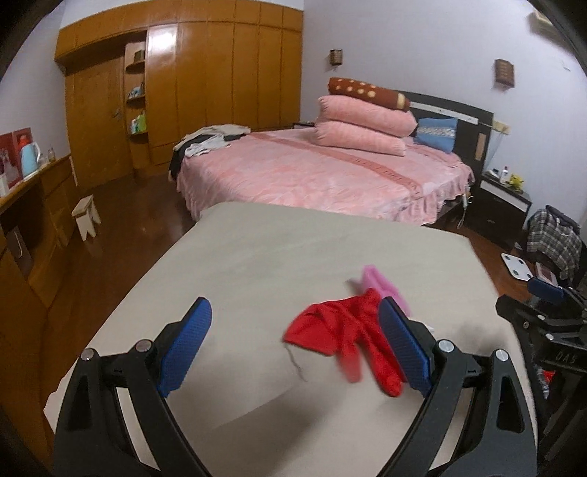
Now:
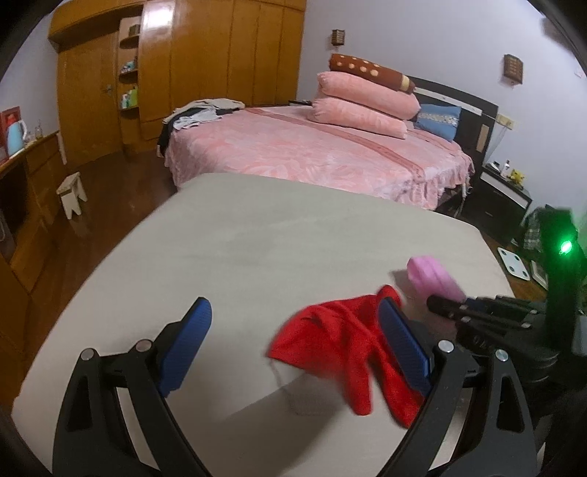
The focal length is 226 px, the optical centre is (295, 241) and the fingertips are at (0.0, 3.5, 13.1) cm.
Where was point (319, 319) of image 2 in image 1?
[320, 314]
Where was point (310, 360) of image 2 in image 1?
[314, 342]
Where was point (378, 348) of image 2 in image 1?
[364, 332]
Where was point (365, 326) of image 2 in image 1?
[354, 317]
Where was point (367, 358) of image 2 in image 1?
[356, 339]
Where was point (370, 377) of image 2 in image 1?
[359, 354]
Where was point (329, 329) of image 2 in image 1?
[328, 320]
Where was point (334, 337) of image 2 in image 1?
[331, 325]
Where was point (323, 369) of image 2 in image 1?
[324, 348]
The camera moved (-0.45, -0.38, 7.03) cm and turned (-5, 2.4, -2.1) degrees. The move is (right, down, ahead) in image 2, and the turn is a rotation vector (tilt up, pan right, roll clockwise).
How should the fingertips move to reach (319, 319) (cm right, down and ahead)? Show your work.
In image 1: (320, 314)
Lens distortion: small
Corrected for the turn = (320, 314) rotated by (5, -2.4, 2.1) degrees = (308, 293)
Disparity in y = 293 - 319 = -26 px
Pixels from centre = 293 - 241 = 52 px
Depth = (focal length * move down - pixels from centre * move ahead) / disparity = (226 * (-0.38) - 52 * 7.03) / (-26) = (-85.88 - 365.56) / (-26) = -451.44 / (-26) = 17.4 cm
Right of the camera: about 1.9 cm
Down from the camera: about 6.3 cm
Offset = (right, down, depth) - fingertips = (1.9, 6.3, 17.4) - (0.0, 3.5, 13.1) = (1.9, 2.8, 4.3) cm
Between the fingers? no
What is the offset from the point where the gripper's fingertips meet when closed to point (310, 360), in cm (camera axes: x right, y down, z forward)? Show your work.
In image 1: (314, 342)
Lens distortion: large, but it has little effect on this depth
Corrected for the turn = (314, 342) rotated by (5, -2.4, 2.1) degrees = (301, 319)
Disparity in y = 319 - 360 = -41 px
Pixels from centre = 319 - 241 = 78 px
Depth = (focal length * move down - pixels from centre * move ahead) / disparity = (226 * (-0.38) - 78 * 7.03) / (-41) = (-85.88 - 548.34) / (-41) = -634.22 / (-41) = 15.5 cm
Right of the camera: about 1.1 cm
Down from the camera: about 9.1 cm
Offset = (right, down, depth) - fingertips = (1.1, 9.1, 15.5) - (0.0, 3.5, 13.1) = (1.1, 5.6, 2.4) cm
Between the fingers? no
